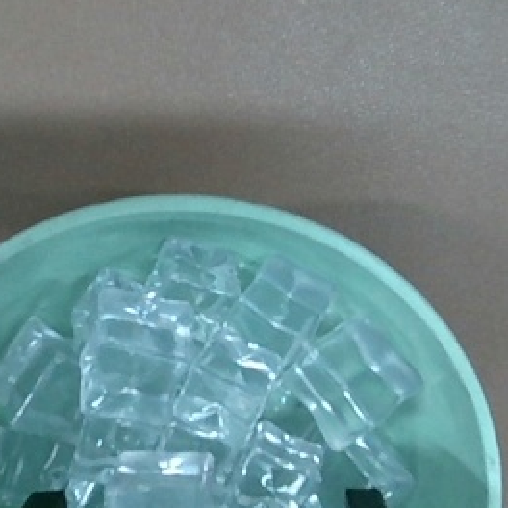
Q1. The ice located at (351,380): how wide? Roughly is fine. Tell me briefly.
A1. I'd say 1 inch.

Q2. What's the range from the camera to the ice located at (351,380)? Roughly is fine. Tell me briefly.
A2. The camera is 7 inches from the ice located at (351,380).

